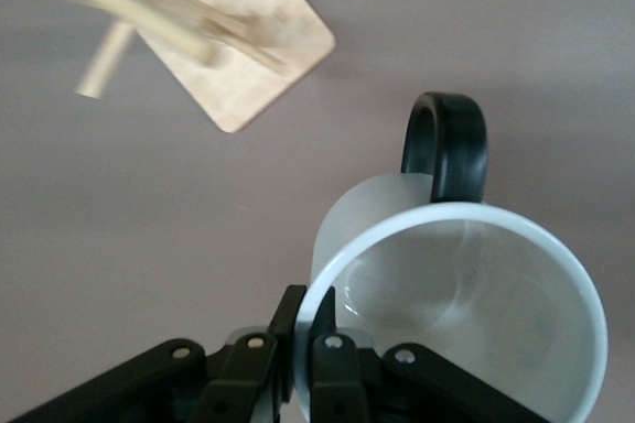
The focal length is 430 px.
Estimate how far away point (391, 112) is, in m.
0.476
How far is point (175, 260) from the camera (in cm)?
52.0
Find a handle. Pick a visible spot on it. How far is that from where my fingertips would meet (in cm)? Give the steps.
Where the fingertips would meet: at (307, 324), depth: about 16.4 cm
Handle: at (447, 136), depth: about 12.3 cm
Ahead = object depth - fingertip depth = 12.3 - 16.4 = -4.1 cm
Right of the fingertips: about 4.3 cm
Down from the fingertips: about -7.0 cm
Distance = sqrt(ahead^2 + right^2 + down^2) = sqrt((-4.1)^2 + 4.3^2 + (-7.0)^2) = 9.2 cm
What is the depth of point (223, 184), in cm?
49.9
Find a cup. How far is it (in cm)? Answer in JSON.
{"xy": [439, 269], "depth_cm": 20.4}
